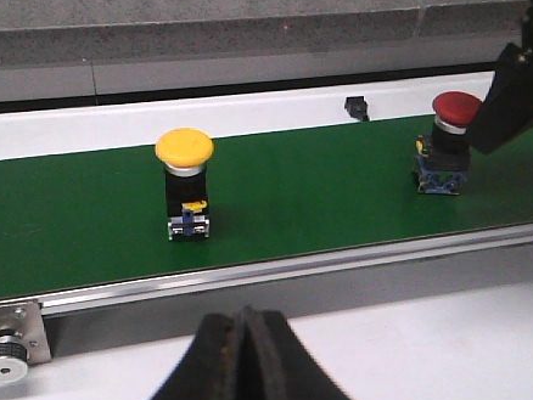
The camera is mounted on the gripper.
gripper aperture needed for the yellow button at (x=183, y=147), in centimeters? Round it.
4 cm
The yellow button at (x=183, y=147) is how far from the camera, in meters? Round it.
0.38 m
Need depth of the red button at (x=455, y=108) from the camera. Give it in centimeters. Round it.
43 cm
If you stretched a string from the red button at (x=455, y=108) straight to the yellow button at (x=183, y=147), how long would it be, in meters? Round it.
0.20 m
